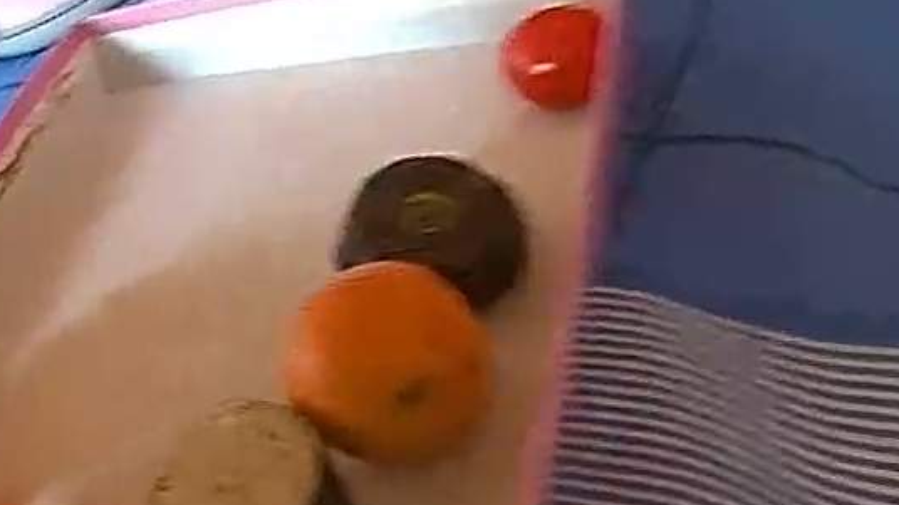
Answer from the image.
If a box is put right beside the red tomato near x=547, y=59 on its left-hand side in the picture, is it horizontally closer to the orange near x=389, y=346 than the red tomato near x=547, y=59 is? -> yes
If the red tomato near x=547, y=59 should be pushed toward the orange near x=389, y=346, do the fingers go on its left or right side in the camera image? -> right
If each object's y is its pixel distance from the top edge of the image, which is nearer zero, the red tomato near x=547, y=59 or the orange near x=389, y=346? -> the red tomato
